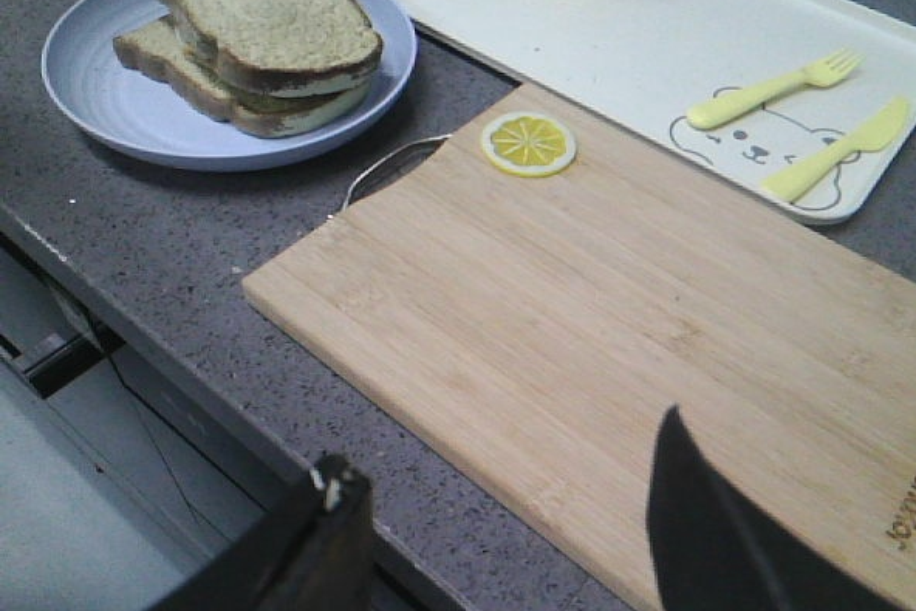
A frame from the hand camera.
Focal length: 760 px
Which way does the lemon near x=531, y=144 slide in the picture if it's pulled away from the bread near x=259, y=13, right or left?
Options: right | left
Answer:
right
To make the lemon near x=531, y=144 bump the bread near x=259, y=13 by a sideways shove, should the shove go rightward or leftward, as the camera sees it?
Options: leftward | rightward
Answer:
leftward
Sliding a ruler held flat across the picture from its top edge downward, which of the bread near x=259, y=13 or the lemon near x=531, y=144 does the ruler reach first?
Options: the lemon | the bread
Answer:
the bread
If the photo is trimmed a little at a time from the top, which of the lemon near x=531, y=144 or the bread near x=259, y=13 gets cut off first?
Options: the bread | the lemon
Answer:
the bread
